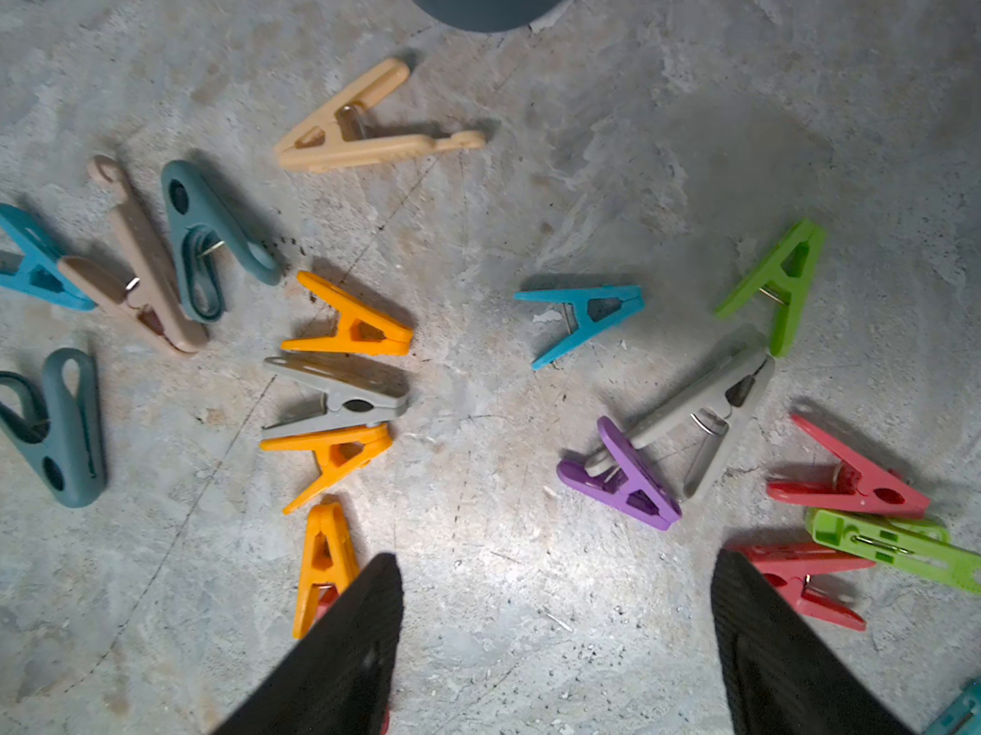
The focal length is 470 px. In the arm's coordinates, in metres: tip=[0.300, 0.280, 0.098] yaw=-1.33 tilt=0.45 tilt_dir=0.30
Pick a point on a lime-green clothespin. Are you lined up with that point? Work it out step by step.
Lime-green clothespin: at (867, 536)
Going straight down, the gripper lands at: (552, 447)
Error right in the image ≈ 0.115 m
Error up in the image ≈ -0.025 m
Image right, in the arm's axes = (cos(yaw), sin(yaw)) = (cos(-1.33), sin(-1.33)) = (0.238, -0.971)
Image up, in the arm's axes = (-sin(yaw), cos(yaw)) = (0.971, 0.238)
Move = error right × image right + error up × image up = 0.115 × (0.238, -0.971) + (-0.025) × (0.971, 0.238) = (0.003, -0.118) m
New position = tip + move = (0.300, 0.280) + (0.003, -0.118) = (0.303, 0.162) m
Length of the move = √(0.003² + (-0.118)²) = 0.118 m
Lined up (within 0.02 m)? 0.118 ≥ 0.02, so no
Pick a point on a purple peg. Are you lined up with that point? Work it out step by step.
Purple peg: at (627, 489)
Going straight down, the gripper lands at: (552, 447)
Error right in the image ≈ 0.028 m
Error up in the image ≈ -0.011 m
Image right, in the arm's axes = (cos(yaw), sin(yaw)) = (cos(-1.33), sin(-1.33)) = (0.238, -0.971)
Image up, in the arm's axes = (-sin(yaw), cos(yaw)) = (0.971, 0.238)
Move = error right × image right + error up × image up = 0.028 × (0.238, -0.971) + (-0.011) × (0.971, 0.238) = (-0.004, -0.030) m
New position = tip + move = (0.300, 0.280) + (-0.004, -0.030) = (0.296, 0.250) m
Length of the move = √((-0.004)² + (-0.030)²) = 0.030 m
Lined up (within 0.02 m)? 0.030 ≥ 0.02, so no
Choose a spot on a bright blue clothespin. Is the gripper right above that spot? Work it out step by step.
Bright blue clothespin: at (37, 278)
Going straight down, the gripper lands at: (552, 447)
Error right in the image ≈ -0.201 m
Error up in the image ≈ 0.062 m
Image right, in the arm's axes = (cos(yaw), sin(yaw)) = (cos(-1.33), sin(-1.33)) = (0.238, -0.971)
Image up, in the arm's axes = (-sin(yaw), cos(yaw)) = (0.971, 0.238)
Move = error right × image right + error up × image up = -0.201 × (0.238, -0.971) + 0.062 × (0.971, 0.238) = (0.012, 0.210) m
New position = tip + move = (0.300, 0.280) + (0.012, 0.210) = (0.312, 0.490) m
Length of the move = √(0.012² + 0.210²) = 0.210 m
Lined up (within 0.02 m)? 0.210 ≥ 0.02, so no
